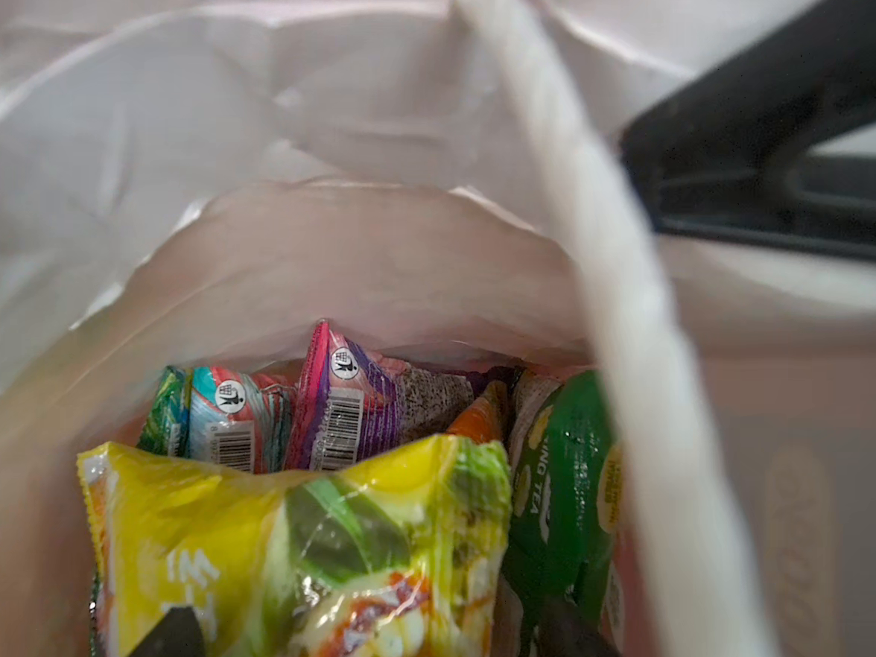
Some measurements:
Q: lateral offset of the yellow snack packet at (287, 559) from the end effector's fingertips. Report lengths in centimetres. 1.4 centimetres to the left, approximately.
